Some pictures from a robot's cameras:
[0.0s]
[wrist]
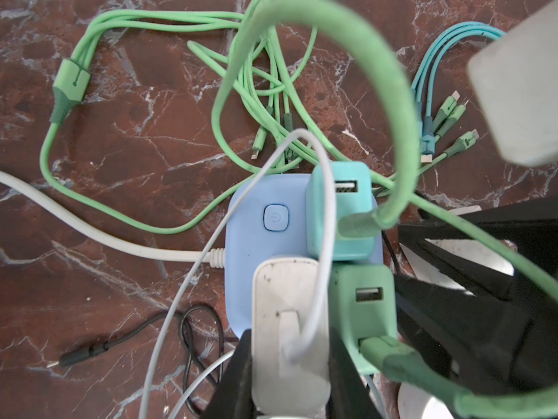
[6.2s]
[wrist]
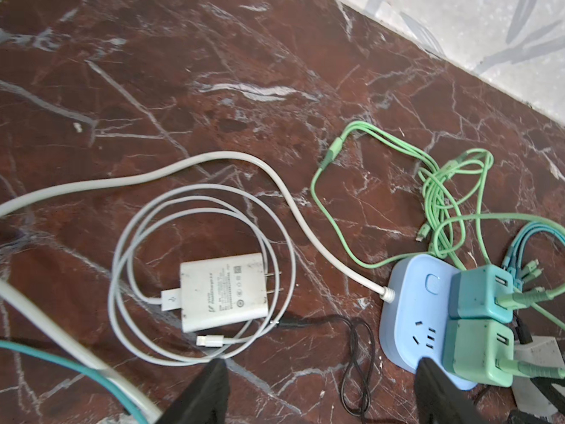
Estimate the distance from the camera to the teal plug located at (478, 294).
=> 21.6 centimeters
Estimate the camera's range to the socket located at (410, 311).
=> 23.9 centimeters
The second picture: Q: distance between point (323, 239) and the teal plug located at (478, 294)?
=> 14.0 centimeters
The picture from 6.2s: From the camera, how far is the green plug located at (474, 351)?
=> 20.2 centimeters
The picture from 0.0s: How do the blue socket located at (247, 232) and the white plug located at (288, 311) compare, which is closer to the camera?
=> the white plug
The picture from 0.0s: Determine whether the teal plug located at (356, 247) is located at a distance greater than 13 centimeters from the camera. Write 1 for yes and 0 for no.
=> 0
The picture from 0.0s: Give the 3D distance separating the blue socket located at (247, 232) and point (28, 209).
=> 15.1 centimeters
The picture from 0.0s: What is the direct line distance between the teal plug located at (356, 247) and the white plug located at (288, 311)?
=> 3.8 centimeters
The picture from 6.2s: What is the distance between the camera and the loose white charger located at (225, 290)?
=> 21.8 centimeters
